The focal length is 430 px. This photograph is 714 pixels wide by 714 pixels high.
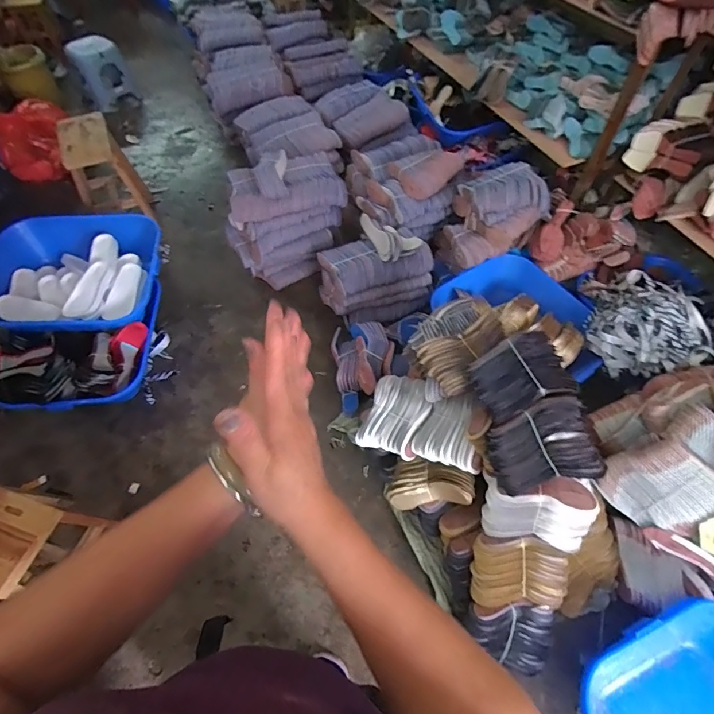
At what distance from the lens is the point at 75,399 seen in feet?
4.84

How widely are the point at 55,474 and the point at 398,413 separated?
1.22 m

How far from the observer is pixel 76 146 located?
1.76 m

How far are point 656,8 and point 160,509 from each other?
1.79 meters

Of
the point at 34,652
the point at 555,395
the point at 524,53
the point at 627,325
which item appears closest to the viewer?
the point at 34,652

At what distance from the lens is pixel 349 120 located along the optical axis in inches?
91.92

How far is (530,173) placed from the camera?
1620mm

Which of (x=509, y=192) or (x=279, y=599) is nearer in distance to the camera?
(x=279, y=599)

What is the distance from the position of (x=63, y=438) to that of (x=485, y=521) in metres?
1.44

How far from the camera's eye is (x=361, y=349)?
1.58 m

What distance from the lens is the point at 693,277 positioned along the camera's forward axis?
5.970 feet

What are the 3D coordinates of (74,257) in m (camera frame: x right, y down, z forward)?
(-1.164, -0.408, 1.778)

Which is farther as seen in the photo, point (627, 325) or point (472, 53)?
point (472, 53)

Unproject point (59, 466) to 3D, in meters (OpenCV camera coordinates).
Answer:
(-1.054, 0.390, 1.532)

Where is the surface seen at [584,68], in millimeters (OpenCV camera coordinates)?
(961, -1220, 1823)

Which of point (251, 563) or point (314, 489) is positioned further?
point (251, 563)

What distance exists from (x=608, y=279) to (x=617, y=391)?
452 mm

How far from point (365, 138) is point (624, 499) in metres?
2.10

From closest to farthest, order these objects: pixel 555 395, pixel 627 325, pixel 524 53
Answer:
pixel 555 395 < pixel 627 325 < pixel 524 53

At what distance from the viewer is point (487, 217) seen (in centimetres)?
161.5

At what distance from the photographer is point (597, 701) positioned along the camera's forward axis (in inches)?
44.47

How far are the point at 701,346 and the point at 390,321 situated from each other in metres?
1.12

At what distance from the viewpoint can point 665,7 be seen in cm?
124.4
